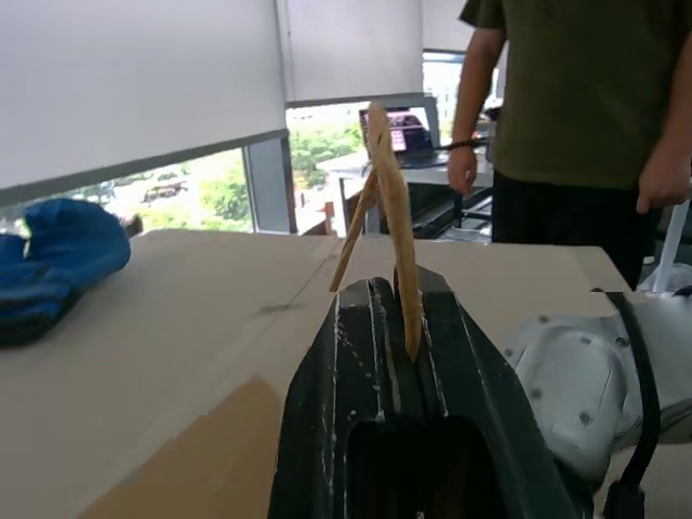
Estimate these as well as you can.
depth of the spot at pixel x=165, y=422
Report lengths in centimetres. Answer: The spot at pixel x=165, y=422 sits about 33.4 cm away.
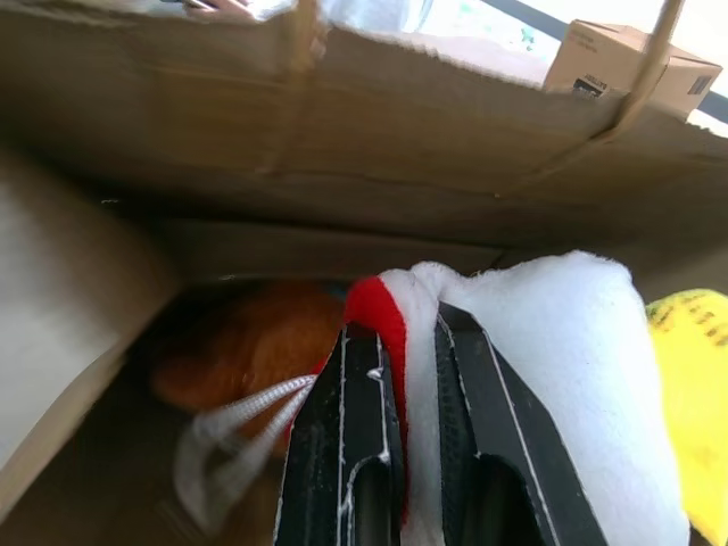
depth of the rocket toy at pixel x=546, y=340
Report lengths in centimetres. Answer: The rocket toy at pixel x=546, y=340 sits about 9.1 cm away.
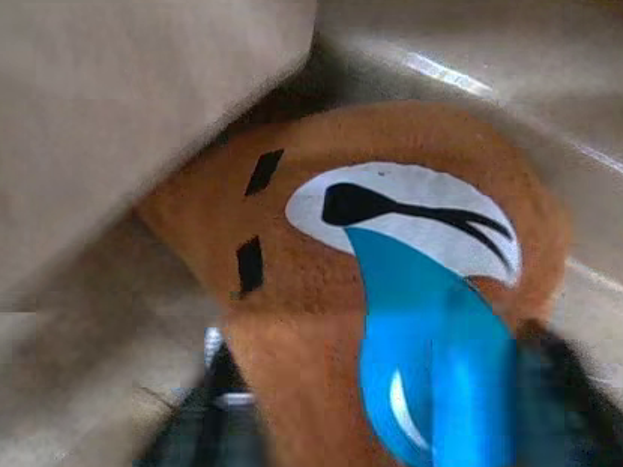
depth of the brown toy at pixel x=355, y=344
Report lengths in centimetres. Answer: The brown toy at pixel x=355, y=344 sits about 8.4 cm away.
